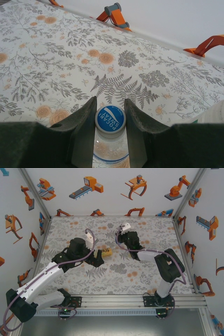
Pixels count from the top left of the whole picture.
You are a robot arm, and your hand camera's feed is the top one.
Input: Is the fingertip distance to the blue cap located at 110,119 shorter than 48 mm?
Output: yes
